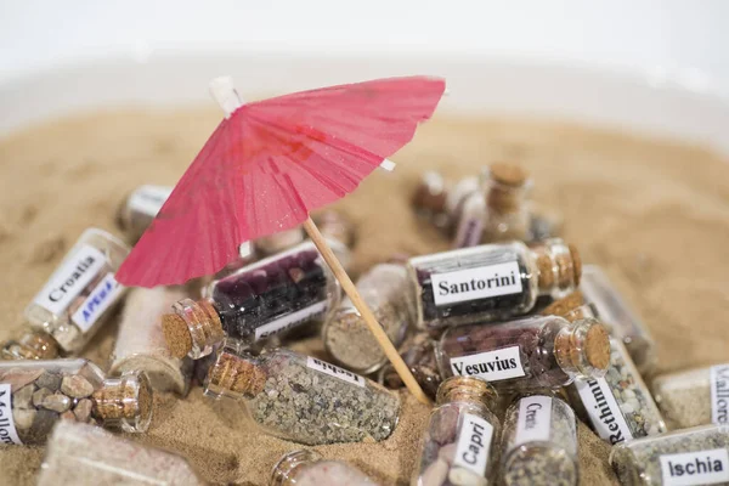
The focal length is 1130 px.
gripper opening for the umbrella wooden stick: 0.2 centimetres
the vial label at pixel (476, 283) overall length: 2.3 centimetres
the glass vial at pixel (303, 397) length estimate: 4.7 centimetres
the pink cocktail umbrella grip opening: 8.6 centimetres
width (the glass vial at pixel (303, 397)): 2.1 centimetres
